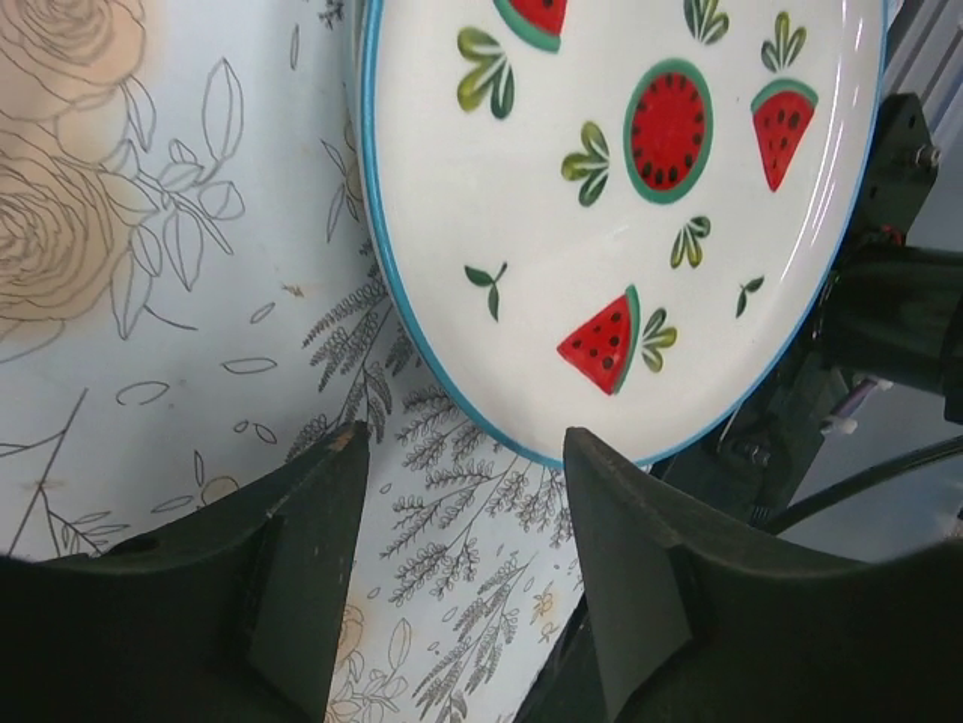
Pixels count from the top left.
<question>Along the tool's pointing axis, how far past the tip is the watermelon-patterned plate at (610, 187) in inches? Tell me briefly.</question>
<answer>2.8 inches from the fingertips.</answer>
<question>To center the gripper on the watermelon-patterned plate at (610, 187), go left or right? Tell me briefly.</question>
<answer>Right!</answer>
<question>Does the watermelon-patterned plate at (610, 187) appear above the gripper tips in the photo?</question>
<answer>Yes.</answer>
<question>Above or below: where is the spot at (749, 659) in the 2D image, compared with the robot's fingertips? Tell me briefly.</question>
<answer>In the 2D image, the spot at (749, 659) is below the robot's fingertips.</answer>
